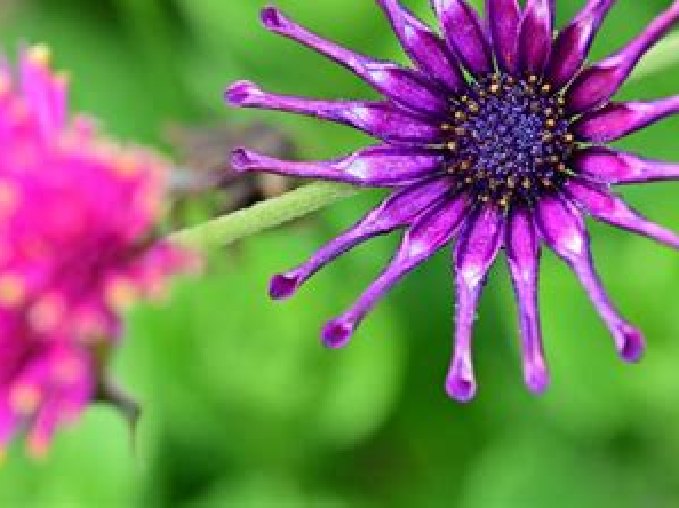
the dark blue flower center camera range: 22 cm
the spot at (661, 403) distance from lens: 31 cm
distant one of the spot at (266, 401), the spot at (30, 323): the spot at (266, 401)
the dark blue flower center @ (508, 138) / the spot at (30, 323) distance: 6 cm
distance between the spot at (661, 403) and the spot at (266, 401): 5 cm
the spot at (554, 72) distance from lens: 22 cm
